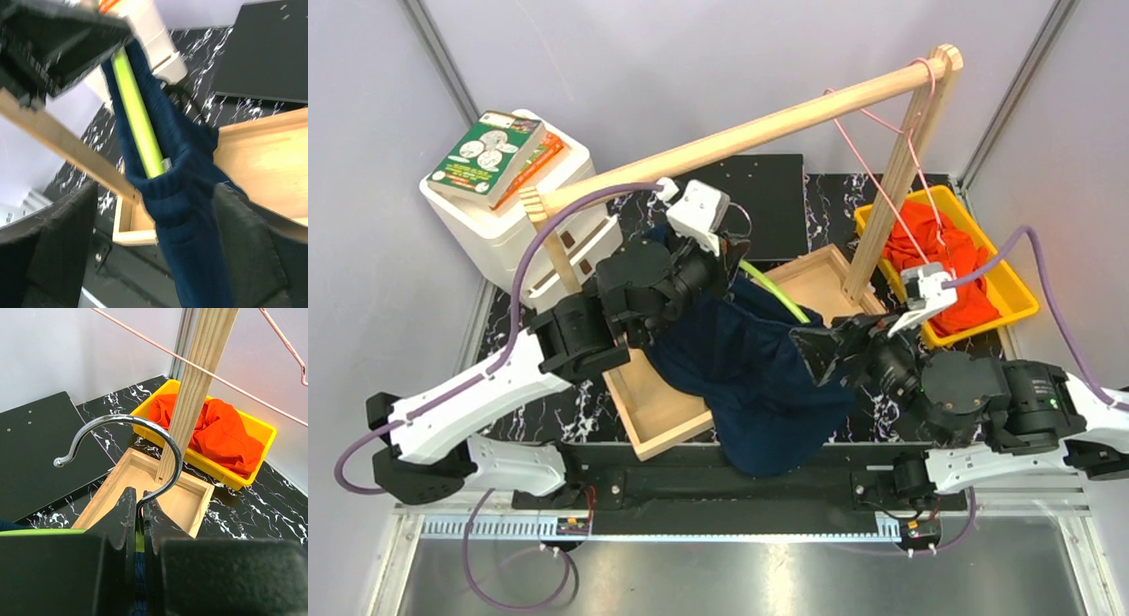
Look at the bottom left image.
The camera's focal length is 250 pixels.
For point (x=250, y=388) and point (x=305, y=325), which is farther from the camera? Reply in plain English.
My answer is point (x=250, y=388).
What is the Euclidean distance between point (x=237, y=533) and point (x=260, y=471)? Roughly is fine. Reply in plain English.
Close to 8 in.
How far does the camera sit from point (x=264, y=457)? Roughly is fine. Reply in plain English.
Approximately 27 in.
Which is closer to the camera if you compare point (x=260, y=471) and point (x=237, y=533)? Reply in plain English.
Point (x=237, y=533), it seems.
